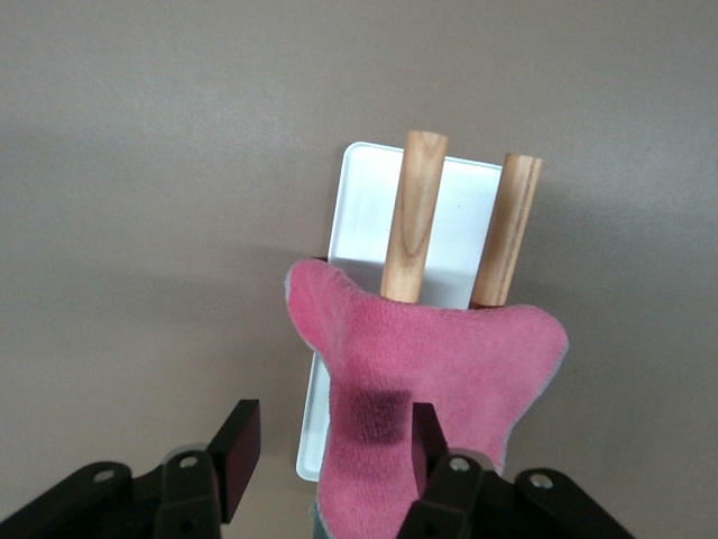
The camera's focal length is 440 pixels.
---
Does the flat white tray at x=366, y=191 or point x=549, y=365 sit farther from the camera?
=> flat white tray at x=366, y=191
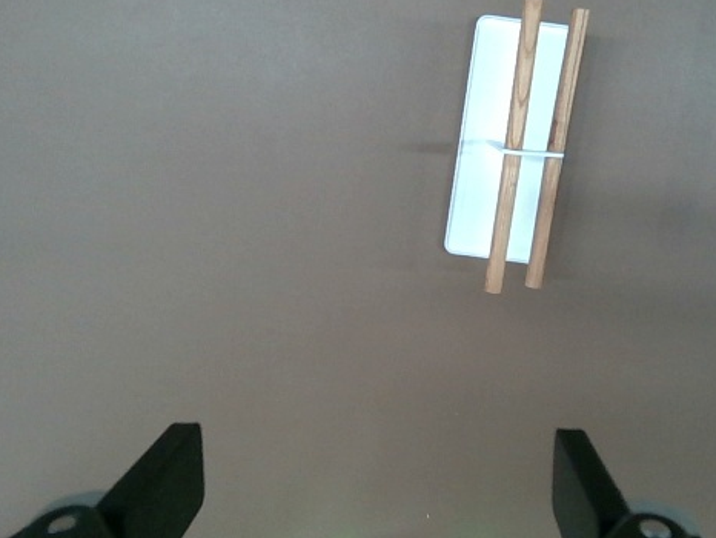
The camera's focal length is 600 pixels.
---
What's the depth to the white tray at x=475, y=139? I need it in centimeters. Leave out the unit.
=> 58.4
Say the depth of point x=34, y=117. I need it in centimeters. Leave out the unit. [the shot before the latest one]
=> 26.6
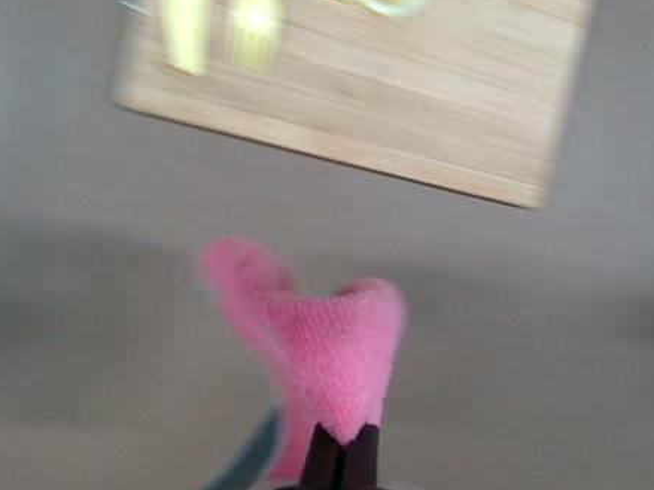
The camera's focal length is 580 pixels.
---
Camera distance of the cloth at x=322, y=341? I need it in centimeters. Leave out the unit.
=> 15.5
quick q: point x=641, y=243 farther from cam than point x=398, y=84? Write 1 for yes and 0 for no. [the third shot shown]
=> 1
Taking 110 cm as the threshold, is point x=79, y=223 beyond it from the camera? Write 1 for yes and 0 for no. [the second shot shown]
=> 0
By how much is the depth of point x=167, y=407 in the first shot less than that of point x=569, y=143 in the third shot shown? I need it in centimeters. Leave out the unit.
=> 17.3
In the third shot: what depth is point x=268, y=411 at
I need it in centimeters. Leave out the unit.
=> 46.3
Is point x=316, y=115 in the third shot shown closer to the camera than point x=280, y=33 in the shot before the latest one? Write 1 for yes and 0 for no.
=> 1
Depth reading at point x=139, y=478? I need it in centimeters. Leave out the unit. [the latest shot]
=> 45.3
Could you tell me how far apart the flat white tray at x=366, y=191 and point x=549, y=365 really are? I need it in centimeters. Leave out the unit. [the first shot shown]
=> 14.2
